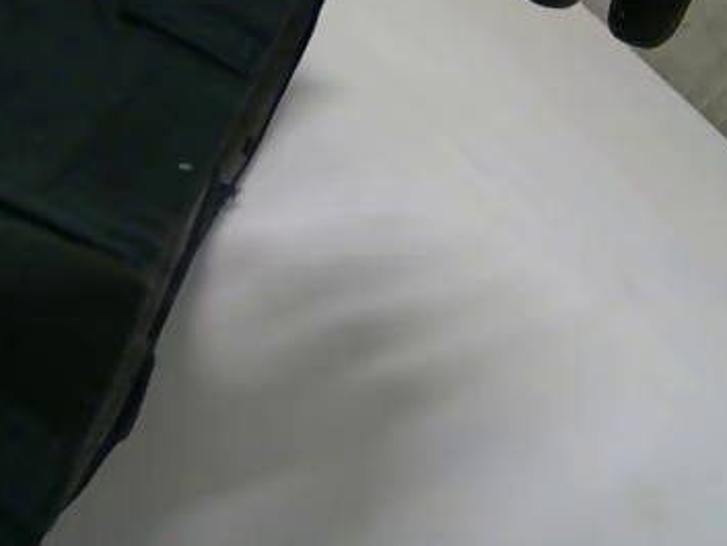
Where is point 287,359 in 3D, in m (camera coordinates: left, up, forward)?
(0.023, -0.026, 0.247)

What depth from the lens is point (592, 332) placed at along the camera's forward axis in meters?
0.33

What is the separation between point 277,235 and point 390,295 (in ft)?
0.15

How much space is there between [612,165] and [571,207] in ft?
0.24

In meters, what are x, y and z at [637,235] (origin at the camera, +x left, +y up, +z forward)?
(-0.134, 0.019, 0.409)

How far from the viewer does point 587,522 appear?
26.3cm

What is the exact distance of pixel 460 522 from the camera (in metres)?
0.24

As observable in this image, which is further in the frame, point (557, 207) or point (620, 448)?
point (557, 207)

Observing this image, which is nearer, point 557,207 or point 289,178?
point 289,178

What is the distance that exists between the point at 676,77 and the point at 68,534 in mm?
559

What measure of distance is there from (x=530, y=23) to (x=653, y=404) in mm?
318

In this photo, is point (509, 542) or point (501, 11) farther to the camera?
point (501, 11)

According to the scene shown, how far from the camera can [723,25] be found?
579 millimetres

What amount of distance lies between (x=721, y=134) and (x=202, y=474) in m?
0.51

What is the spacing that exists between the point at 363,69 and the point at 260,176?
0.12 metres

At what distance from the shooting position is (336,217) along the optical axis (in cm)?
30.3

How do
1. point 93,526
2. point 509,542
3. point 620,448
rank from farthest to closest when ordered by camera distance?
point 620,448 → point 509,542 → point 93,526

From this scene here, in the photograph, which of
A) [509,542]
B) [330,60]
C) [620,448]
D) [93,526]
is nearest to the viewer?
[93,526]

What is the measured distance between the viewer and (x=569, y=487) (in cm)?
27.0

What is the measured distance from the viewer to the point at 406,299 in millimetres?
291

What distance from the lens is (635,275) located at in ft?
1.25

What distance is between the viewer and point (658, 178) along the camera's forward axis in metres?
0.47

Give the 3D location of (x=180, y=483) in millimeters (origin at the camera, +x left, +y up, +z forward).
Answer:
(46, -53, 204)
